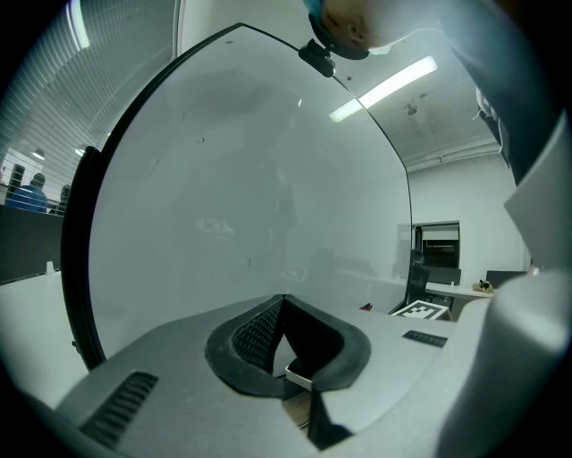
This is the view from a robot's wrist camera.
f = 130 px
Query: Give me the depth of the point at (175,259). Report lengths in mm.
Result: ~99 millimeters
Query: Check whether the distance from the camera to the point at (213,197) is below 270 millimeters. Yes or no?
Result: yes
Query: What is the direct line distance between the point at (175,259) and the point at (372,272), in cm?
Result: ~36.8 centimeters
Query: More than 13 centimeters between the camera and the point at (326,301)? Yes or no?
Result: yes
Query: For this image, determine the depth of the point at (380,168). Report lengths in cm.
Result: ~36.5 centimeters
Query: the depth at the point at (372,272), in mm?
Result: ~286 millimeters
